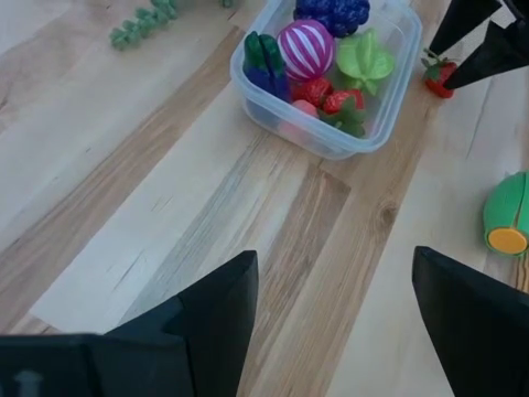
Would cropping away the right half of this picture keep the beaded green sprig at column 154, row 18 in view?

yes

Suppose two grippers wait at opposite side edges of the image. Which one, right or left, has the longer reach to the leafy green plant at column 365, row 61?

left

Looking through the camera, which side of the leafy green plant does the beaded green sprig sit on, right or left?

left

